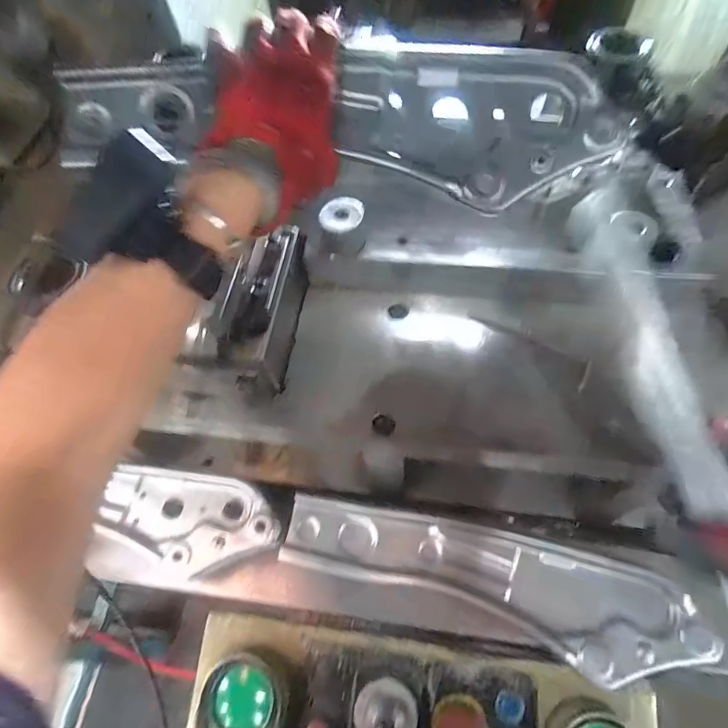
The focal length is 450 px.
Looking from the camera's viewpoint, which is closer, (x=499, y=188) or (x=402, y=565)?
(x=499, y=188)

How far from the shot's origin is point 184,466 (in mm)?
588

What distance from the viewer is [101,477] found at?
257 millimetres

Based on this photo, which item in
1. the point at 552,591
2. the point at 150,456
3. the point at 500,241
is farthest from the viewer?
the point at 150,456

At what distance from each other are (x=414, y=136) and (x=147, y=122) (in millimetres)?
214

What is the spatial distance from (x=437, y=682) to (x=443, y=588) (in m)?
0.108

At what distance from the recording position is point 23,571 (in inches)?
8.52

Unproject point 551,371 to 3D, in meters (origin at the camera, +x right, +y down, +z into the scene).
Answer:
(0.164, 0.007, 0.398)

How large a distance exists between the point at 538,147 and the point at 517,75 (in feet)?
0.206

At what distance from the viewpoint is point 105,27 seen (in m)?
0.737

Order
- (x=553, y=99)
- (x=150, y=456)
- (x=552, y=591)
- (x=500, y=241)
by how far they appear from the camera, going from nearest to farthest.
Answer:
(x=553, y=99)
(x=500, y=241)
(x=552, y=591)
(x=150, y=456)

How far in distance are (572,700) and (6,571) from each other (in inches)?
21.67

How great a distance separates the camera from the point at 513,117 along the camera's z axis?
360 mm

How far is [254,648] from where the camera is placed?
53.4 cm

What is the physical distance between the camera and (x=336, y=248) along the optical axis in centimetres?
43.0

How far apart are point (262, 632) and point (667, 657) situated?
0.425 metres

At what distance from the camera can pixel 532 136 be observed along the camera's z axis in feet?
1.174

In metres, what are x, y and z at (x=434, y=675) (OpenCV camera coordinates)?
(0.078, 0.349, 0.509)

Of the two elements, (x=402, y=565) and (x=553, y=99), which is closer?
(x=553, y=99)

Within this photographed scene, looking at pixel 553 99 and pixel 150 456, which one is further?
pixel 150 456

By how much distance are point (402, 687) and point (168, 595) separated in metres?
0.838

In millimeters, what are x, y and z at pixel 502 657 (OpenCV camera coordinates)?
(152, 323, 500)

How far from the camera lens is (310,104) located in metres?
0.301
